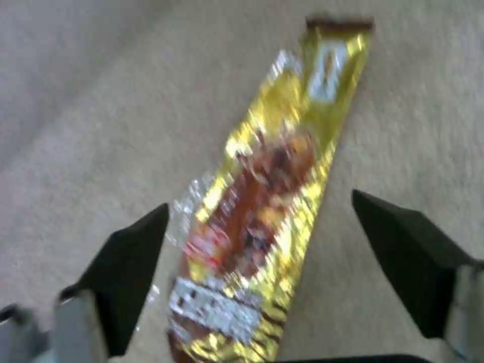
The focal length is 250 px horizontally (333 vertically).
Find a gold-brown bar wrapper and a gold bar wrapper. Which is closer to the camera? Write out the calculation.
Gold-brown bar wrapper: pixel (306, 92), depth ≈ 18.8 cm
Gold bar wrapper: pixel (236, 283), depth ≈ 16.2 cm
Comparison: 16.2 < 18.8
Answer: gold bar wrapper
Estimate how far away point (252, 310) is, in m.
0.149
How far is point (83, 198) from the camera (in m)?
0.208
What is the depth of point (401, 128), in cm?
16.7
